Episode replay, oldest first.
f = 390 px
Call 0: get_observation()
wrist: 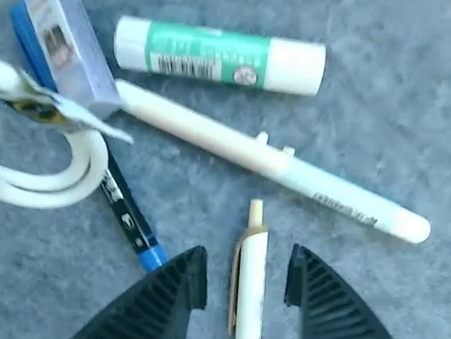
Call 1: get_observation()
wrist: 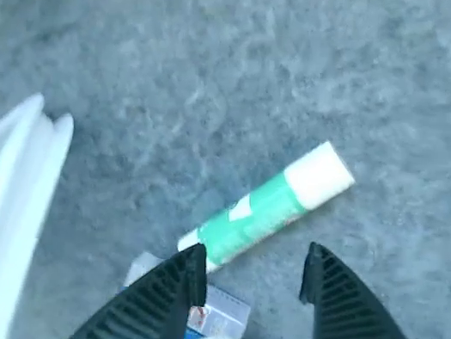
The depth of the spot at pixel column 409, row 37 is 0.151 m.
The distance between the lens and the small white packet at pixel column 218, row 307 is 0.177 m.
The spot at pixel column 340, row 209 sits 0.169 m from the camera.
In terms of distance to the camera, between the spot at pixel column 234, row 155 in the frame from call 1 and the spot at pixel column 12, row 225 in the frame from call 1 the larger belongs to the spot at pixel column 234, row 155 in the frame from call 1.
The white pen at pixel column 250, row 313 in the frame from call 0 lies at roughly 0.157 m from the camera.
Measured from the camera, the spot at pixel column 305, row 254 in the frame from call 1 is 0.178 m away.
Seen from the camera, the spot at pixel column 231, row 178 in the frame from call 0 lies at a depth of 0.167 m.
